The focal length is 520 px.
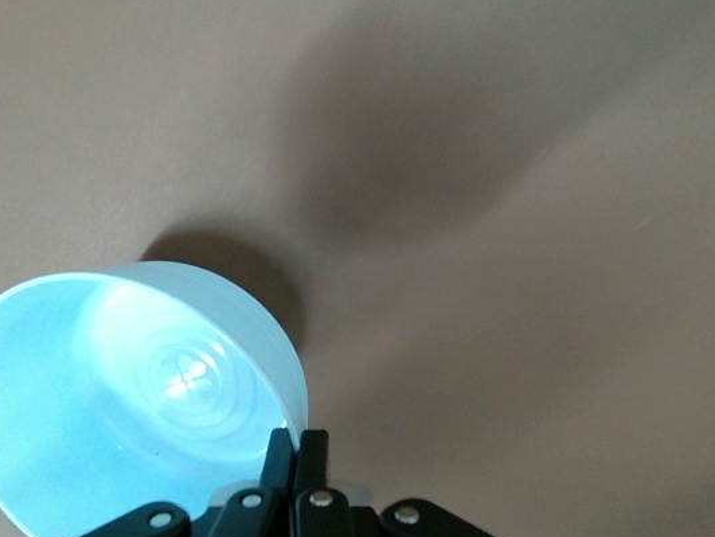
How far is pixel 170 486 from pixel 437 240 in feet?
0.548

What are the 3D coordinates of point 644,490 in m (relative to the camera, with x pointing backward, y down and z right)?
(-0.320, 0.134, 0.173)

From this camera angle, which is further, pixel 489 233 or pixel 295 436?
pixel 489 233

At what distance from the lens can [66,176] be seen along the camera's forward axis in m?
0.260

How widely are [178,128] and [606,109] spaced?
19.9 cm

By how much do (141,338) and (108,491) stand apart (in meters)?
0.061

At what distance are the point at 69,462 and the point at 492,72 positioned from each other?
237mm

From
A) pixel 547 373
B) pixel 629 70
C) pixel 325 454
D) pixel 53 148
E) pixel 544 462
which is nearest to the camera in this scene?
pixel 325 454

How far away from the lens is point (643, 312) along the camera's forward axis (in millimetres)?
270

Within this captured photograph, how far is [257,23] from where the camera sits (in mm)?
230

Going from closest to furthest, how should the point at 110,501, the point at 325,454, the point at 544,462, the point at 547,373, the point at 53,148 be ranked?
the point at 325,454 → the point at 110,501 → the point at 53,148 → the point at 547,373 → the point at 544,462

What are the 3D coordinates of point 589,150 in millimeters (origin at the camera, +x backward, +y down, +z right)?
(-242, -54, 106)

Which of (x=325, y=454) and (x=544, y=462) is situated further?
(x=544, y=462)

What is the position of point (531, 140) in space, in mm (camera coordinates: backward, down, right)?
(-242, -59, 80)

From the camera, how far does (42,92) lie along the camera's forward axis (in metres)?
0.244

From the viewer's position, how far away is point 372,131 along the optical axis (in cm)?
24.6

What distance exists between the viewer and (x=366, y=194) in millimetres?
258

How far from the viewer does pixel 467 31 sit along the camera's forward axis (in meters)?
0.226

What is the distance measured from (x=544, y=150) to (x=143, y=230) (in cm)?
20.5

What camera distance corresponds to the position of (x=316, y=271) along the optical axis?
27.8cm

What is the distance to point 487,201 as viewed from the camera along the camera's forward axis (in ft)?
0.836

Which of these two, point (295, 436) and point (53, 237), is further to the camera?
point (53, 237)

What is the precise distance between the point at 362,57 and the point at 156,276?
0.138 metres
